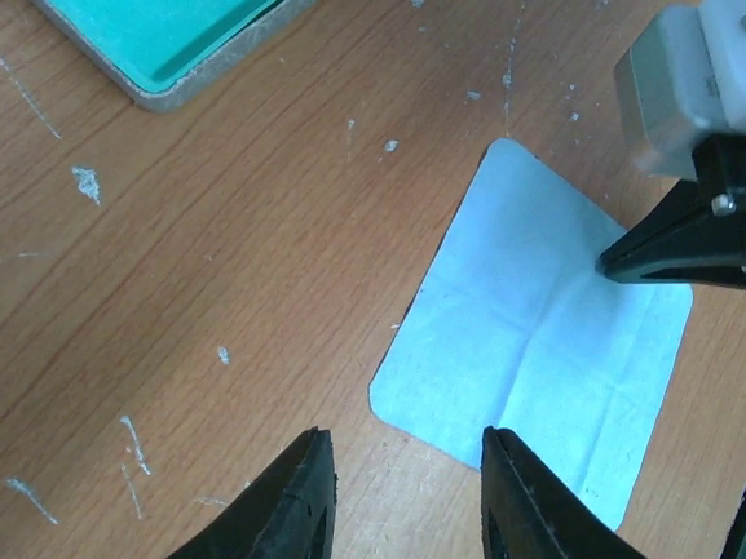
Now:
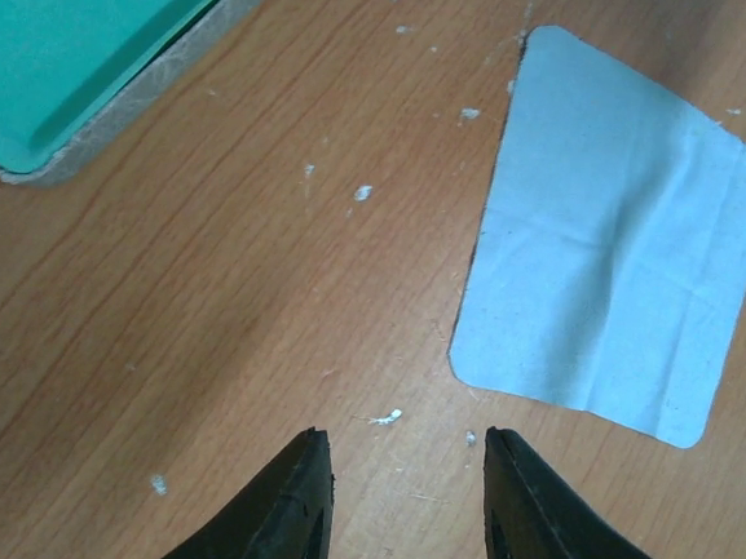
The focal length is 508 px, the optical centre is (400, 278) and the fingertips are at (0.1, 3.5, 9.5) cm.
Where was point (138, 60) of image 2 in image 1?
[238, 24]
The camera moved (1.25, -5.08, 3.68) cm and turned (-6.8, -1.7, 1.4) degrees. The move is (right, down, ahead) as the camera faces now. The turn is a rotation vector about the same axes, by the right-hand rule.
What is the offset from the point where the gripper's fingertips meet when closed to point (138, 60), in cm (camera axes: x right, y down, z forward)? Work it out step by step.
Same point in image 1: (238, 24)
Lens distortion: small
With the camera's turn undone = (238, 24) rotated by (6.8, 1.7, -1.4) degrees = (237, -49)
Parallax in y = -49 - 60 = -109 px
Pixels from centre = -49 - 278 = -327 px
Depth = (focal length × move down - pixels from centre × move ahead) / parallax = (508 × (-5.08) - (-327) × 3.68) / (-109) = (-2580.64 - (-1203.36)) / (-109) = -1377.28 / (-109) = 12.6 cm
Right of the camera = (x - centre x) × depth / focal length = (138 - 400) × 12.6 / 508 = -6.5 cm
Down from the camera = (y - centre y) × depth / focal length = (60 - 278) × 12.6 / 508 = -5.4 cm
Offset = (right, down, depth) - fingertips = (-6.5, -5.4, 12.6) - (0.1, 3.5, 9.5) = (-6.6, -8.9, 3.1) cm
Between the fingers? no
